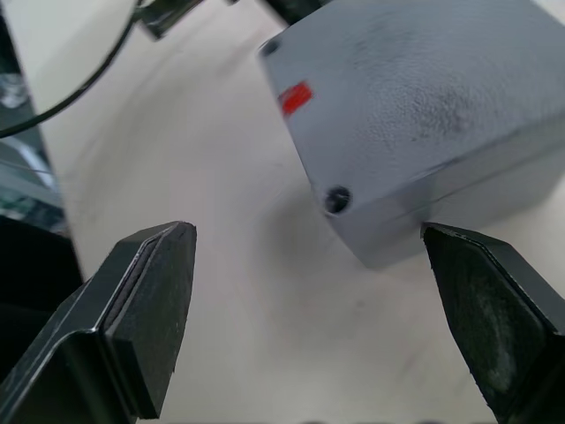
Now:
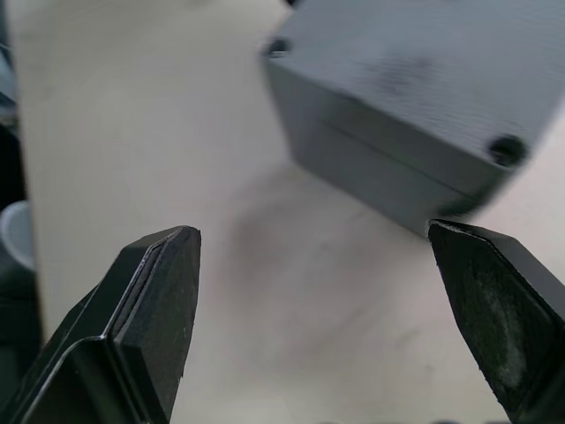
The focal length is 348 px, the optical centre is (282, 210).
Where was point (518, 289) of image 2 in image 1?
on the gripper
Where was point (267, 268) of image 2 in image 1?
[334, 342]
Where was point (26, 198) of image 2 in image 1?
hidden
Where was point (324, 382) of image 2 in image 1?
out of view
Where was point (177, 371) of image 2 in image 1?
on the gripper
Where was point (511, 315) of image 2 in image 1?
on the gripper
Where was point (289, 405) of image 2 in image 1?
out of view
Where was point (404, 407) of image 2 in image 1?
out of view
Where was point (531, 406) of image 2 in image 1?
on the gripper
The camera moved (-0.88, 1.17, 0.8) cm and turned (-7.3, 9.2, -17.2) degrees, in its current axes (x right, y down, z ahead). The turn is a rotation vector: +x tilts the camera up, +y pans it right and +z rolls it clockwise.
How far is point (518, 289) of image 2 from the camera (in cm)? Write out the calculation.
Match in image 1: it moves with the camera, so can't triangulate
Depth ≈ 6.3 cm
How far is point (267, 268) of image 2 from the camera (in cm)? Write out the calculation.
Match in image 1: (334, 342)
Lens distortion: small
Without the rotation = (334, 342) rotated by (7.3, -9.2, 17.2) degrees = (244, 294)
Shift in y = 294 − 268 = 26 px
Pixels from centre = 294 − 210 = 84 px
Depth = (focal length × move down − pixels from centre × move ahead) ÷ shift = (348 × 1.17 − 84 × 0.8) ÷ 26 = (407.16 − 67.2) ÷ 26 = 339.96 ÷ 26 = 13.1 cm
